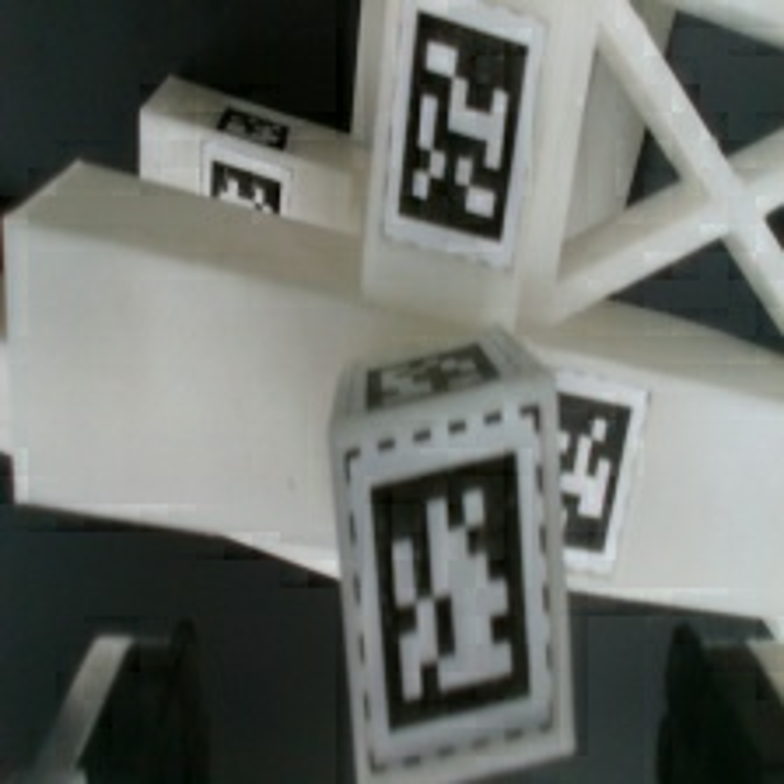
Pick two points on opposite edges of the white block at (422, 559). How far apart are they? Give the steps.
Real size ≈ 2.9 cm
Edges: (342, 564), (562, 552)
Size in the image = √((562 - 342)² + (564 - 552)²) = 220 px
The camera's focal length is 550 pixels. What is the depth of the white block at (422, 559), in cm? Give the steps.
Distance = focal length × real size / size in the image = 550 × 2.9 / 220 = 7.2 cm
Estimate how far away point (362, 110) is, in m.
0.19
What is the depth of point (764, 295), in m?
0.12
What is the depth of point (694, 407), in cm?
11.5
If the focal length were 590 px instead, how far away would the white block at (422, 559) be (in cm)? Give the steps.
Distance = focal length × real size / size in the image = 590 × 2.9 / 220 = 7.8 cm
